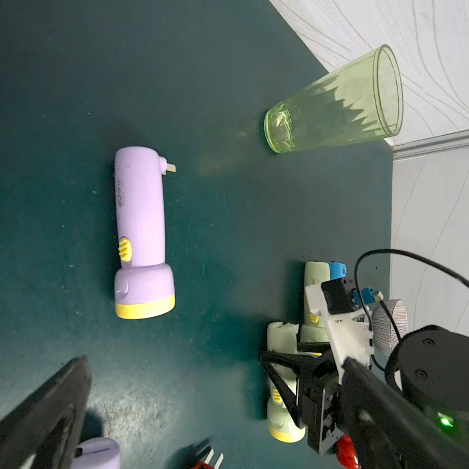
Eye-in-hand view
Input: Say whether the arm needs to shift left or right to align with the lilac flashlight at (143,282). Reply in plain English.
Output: Left, as far as I can tell.
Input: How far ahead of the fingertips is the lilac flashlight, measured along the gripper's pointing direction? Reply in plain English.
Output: Around 91 millimetres to go.
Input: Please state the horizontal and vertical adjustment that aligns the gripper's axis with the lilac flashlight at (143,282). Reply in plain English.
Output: Go 53 millimetres left and 32 millimetres down.
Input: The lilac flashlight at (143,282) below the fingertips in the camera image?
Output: No.
